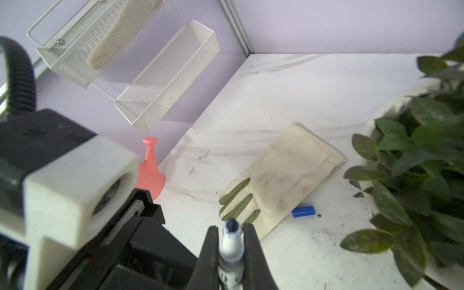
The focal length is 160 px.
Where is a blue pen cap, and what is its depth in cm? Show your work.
Position in the image: (303, 211)
Endpoints: (292, 213), (314, 209)
Span in the image = sqrt((314 - 292)^2 + (213 - 209)^2) = 22 px
Physical span ≈ 3.5 cm
Distance from the camera = focal length * physical span / span in the image = 160 * 3.5 / 22 = 25.5 cm
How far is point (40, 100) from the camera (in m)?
0.417
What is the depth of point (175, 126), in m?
0.640
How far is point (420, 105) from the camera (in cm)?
9.8
